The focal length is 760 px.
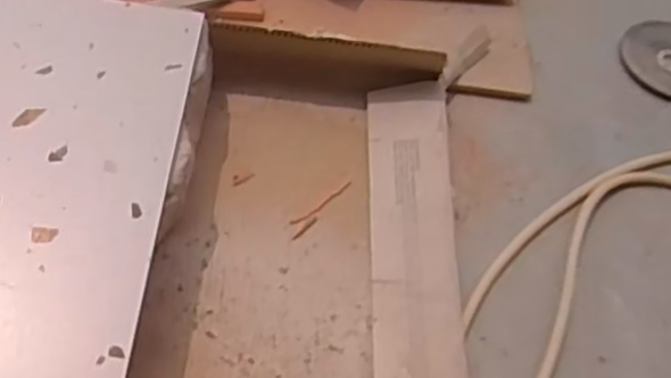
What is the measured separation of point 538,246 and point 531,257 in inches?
0.57

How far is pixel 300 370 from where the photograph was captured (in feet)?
2.06

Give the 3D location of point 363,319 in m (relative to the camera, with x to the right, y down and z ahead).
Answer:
(0.018, 0.105, 0.657)

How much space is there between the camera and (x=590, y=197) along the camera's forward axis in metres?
0.75

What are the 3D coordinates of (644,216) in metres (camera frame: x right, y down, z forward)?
(0.263, 0.021, 0.753)

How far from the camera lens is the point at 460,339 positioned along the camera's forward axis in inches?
25.41

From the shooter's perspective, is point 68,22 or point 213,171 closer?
point 68,22

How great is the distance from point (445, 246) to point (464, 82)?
184mm

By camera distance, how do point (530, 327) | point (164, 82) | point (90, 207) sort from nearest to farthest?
point (90, 207) → point (164, 82) → point (530, 327)

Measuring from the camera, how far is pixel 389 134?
2.387 feet

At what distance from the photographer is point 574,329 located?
0.68 m

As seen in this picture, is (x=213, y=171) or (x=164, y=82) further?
(x=213, y=171)

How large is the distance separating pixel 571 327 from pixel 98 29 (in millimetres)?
456

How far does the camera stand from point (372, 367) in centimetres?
64.0

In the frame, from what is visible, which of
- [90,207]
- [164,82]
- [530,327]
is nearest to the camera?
[90,207]

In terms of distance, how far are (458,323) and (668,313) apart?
0.19 meters

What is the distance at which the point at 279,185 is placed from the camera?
69.8 cm

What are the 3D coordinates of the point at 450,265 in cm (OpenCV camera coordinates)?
(8.9, 6.1, 67.4)

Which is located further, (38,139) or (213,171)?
(213,171)

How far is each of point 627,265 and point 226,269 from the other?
346mm

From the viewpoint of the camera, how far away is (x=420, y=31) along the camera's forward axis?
795 mm

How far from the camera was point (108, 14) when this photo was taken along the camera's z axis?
24.29 inches

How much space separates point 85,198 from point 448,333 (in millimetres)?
306
